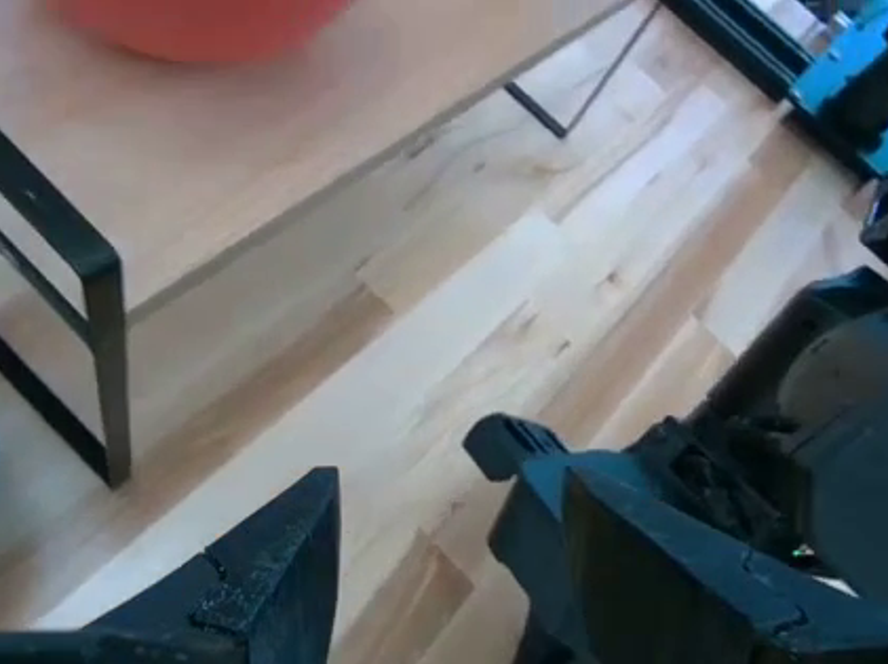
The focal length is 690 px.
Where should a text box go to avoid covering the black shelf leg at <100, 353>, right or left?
right
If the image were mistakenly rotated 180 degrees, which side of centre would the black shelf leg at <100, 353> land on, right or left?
right
